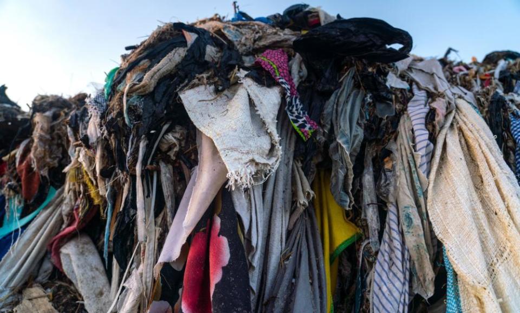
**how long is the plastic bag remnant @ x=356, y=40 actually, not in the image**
around 0.5 m

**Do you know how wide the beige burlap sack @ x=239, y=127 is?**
around 0.4 m

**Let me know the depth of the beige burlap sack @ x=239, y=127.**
around 1.3 m

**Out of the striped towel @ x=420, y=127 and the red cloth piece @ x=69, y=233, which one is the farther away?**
the red cloth piece

